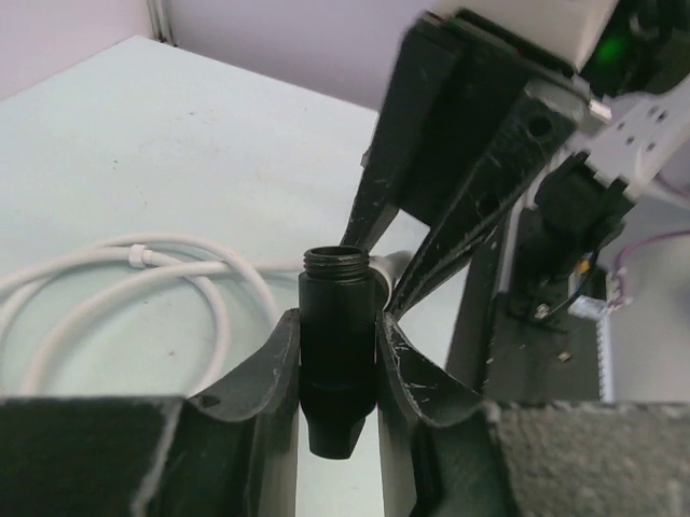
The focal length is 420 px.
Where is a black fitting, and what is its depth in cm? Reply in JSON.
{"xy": [339, 296], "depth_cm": 12.8}
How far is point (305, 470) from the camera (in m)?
0.347
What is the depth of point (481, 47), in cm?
15.2
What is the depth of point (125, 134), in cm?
60.0
